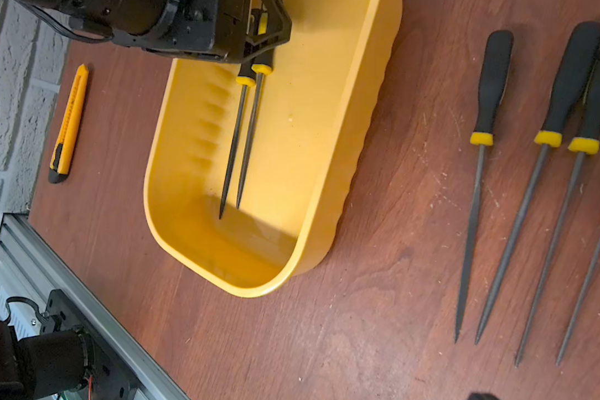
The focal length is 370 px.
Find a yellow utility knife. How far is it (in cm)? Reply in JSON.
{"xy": [69, 122], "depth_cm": 50.4}
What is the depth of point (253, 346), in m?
0.317
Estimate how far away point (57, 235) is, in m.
0.520
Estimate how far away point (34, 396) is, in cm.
38.5
